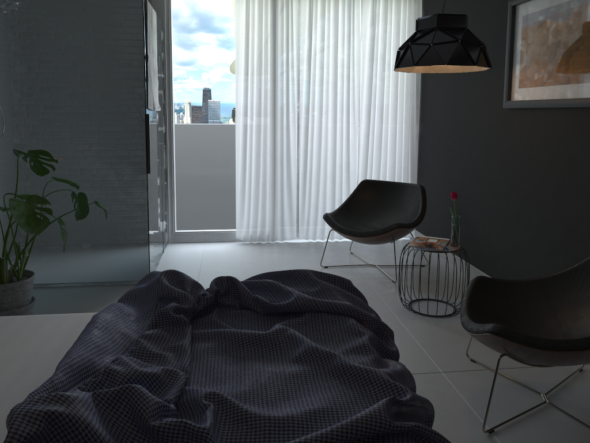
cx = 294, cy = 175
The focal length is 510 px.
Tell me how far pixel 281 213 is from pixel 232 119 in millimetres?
1052

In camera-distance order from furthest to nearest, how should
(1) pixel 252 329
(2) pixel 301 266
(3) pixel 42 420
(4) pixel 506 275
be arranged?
(2) pixel 301 266 > (4) pixel 506 275 > (1) pixel 252 329 > (3) pixel 42 420

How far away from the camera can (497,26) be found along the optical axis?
3.65m

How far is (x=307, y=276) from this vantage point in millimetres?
2050

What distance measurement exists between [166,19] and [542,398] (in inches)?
165

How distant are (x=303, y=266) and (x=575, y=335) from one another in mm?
2341

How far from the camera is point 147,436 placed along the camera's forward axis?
120 cm

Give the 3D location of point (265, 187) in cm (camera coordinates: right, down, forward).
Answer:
(-29, 11, 500)

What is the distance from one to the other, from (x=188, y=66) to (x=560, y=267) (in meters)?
3.59

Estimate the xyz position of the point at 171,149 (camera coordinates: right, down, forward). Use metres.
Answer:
(-1.19, -0.25, 4.92)

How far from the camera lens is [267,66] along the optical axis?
4874 mm

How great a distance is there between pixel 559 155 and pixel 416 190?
4.89 feet

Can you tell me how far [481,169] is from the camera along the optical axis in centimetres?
388

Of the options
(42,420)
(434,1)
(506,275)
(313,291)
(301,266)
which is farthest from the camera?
(434,1)

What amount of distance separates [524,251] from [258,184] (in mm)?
2511

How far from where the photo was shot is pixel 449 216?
446 centimetres

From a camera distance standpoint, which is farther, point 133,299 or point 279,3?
point 279,3

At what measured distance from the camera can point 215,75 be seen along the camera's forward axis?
4.94 m

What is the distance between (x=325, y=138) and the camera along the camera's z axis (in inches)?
198

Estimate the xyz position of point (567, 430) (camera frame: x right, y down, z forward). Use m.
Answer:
(1.13, 1.05, 2.10)

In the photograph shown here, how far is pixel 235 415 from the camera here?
1281mm

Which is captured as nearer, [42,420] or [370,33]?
[42,420]

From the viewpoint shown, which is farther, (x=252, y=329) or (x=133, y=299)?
(x=133, y=299)
